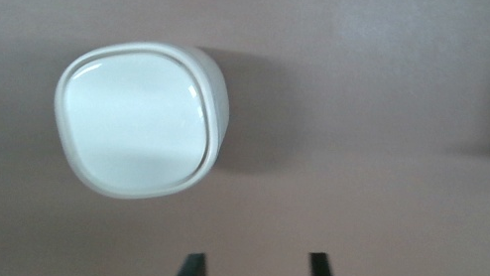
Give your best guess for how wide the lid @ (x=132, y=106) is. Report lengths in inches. The lid @ (x=132, y=106): about 5.2 in.
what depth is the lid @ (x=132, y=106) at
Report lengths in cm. 32.2 cm or so.
